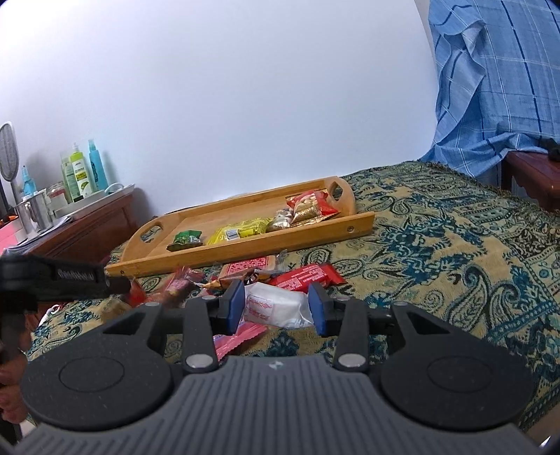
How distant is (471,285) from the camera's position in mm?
176

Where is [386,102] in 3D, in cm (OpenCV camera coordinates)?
(32.1, -35.5, 66.3)

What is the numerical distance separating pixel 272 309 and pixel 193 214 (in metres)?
0.466

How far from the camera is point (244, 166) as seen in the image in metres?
0.747

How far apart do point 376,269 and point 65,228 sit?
1.952ft

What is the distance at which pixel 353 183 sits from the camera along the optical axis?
555 millimetres

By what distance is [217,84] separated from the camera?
664mm

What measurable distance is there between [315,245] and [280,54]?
23.55 inches

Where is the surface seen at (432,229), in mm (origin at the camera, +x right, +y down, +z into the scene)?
(188, 8, 276)

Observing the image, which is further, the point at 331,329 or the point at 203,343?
the point at 331,329

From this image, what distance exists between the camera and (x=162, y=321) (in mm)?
82

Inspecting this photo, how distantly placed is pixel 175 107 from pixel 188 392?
801 mm

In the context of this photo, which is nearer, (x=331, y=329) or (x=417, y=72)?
(x=331, y=329)

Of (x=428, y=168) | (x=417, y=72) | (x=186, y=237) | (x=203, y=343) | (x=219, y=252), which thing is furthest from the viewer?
(x=417, y=72)

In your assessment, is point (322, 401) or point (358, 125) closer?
point (322, 401)

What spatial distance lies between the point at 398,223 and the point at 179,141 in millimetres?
664

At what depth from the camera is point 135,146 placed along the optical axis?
73.2 cm

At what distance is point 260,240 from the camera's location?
30.4 centimetres

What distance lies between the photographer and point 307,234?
11.78 inches

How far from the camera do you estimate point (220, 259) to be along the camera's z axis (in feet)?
1.036

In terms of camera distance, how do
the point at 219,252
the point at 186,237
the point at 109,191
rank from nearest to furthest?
the point at 219,252 < the point at 186,237 < the point at 109,191

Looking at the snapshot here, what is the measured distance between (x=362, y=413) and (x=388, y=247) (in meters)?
0.248

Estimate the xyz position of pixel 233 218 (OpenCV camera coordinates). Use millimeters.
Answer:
(-79, -9, 471)
